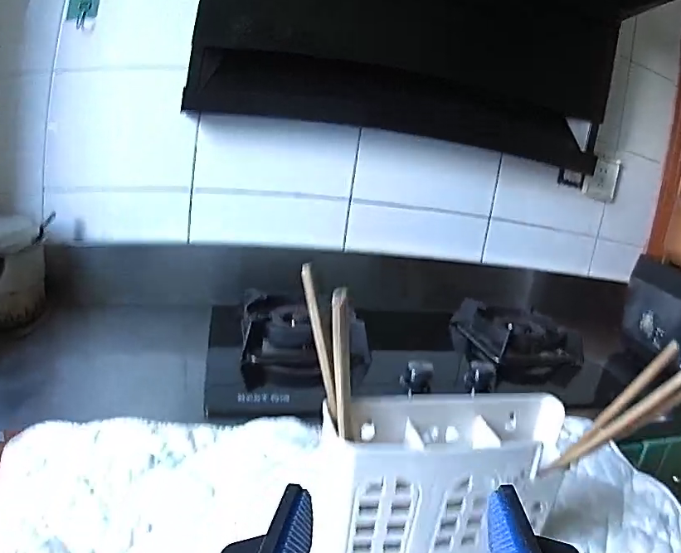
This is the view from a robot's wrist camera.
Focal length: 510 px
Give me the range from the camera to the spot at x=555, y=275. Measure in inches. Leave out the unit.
46.8
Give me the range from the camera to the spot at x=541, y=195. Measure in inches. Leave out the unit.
45.3
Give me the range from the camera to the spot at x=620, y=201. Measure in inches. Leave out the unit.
47.2
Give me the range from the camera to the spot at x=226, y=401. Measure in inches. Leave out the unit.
25.5
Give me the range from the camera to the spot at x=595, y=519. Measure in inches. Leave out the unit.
17.0
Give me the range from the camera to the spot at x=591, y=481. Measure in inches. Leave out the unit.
19.6
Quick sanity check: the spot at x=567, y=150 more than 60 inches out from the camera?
No.
